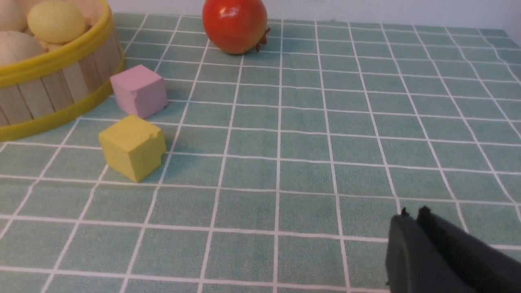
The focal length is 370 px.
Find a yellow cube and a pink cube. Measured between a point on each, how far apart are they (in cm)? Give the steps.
Yellow cube: pixel (132, 143), depth ≈ 28.8 cm
Pink cube: pixel (138, 84), depth ≈ 35.0 cm
Difference in the image plane ≈ 6.1 cm
Depth difference = 35.0 - 28.8 = 6.2 cm
Straight-line distance = √(difference in the image plane² + depth difference²) = √(6.1² + 6.2²) = 8.7 cm
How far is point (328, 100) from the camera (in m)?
0.406
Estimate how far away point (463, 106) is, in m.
0.407
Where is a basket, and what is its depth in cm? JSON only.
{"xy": [55, 84], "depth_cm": 33.3}
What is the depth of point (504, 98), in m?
0.422
